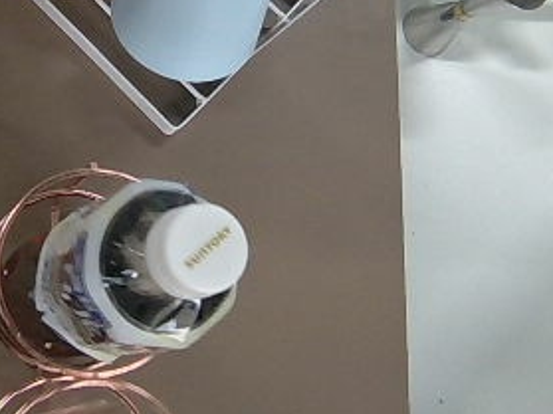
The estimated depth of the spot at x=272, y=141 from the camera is 56 cm.
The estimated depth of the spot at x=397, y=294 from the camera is 58 cm.
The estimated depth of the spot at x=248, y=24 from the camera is 43 cm.
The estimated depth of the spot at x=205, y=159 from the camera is 54 cm.
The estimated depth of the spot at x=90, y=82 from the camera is 52 cm.
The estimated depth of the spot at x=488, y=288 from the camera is 73 cm.
